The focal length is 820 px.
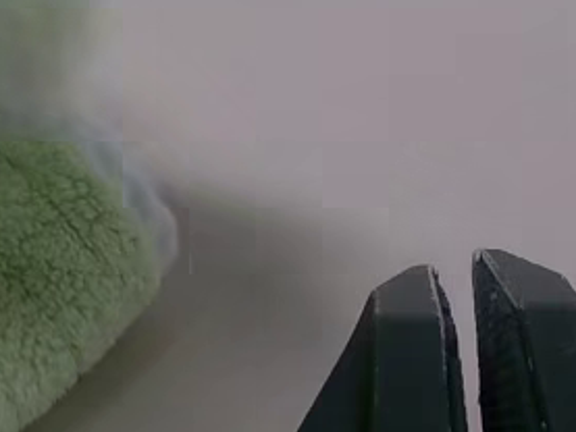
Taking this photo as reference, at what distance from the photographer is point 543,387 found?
66mm

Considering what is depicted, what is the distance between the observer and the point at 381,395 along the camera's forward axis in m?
0.069

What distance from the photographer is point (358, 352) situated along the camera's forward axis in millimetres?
78

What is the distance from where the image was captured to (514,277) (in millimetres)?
85

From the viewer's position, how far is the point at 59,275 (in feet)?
0.430

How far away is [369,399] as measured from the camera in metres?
0.070

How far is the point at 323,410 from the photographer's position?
2.83 inches
